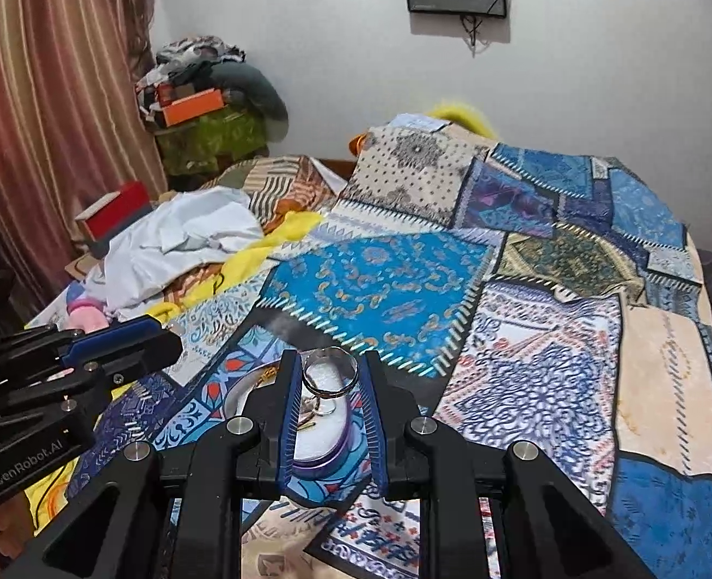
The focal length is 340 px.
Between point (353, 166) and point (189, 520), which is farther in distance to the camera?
point (353, 166)

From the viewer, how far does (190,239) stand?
71.6 cm

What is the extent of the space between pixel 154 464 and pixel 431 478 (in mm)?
64

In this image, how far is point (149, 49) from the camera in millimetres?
1378

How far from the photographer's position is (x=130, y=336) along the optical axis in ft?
0.473

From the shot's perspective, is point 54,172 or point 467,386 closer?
point 467,386

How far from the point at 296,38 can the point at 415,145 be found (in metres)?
1.207

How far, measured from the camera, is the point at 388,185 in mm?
620

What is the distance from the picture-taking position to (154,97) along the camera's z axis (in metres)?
1.288

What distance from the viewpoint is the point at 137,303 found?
622mm

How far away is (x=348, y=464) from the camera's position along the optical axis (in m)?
0.231

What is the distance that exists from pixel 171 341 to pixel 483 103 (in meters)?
1.485

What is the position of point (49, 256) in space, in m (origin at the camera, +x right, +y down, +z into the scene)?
(-1.492, -0.152, 1.133)

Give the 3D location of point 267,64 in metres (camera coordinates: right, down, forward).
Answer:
(-0.438, -1.180, 1.429)

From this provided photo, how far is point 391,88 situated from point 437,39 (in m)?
0.328

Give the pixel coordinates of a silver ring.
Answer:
[329, 372]

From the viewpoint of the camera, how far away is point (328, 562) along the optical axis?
0.457 feet

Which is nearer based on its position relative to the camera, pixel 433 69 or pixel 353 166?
pixel 353 166
